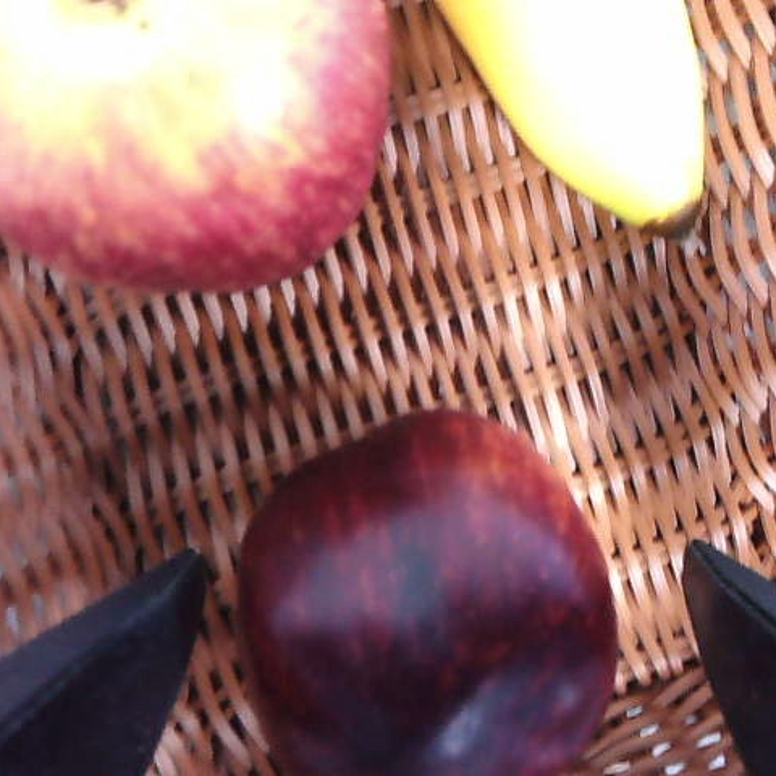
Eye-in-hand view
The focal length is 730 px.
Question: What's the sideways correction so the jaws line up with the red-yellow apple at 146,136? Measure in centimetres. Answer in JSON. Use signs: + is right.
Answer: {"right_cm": -3.9}

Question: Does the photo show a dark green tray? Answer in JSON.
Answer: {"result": false}

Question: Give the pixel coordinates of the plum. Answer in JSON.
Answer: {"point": [427, 597]}

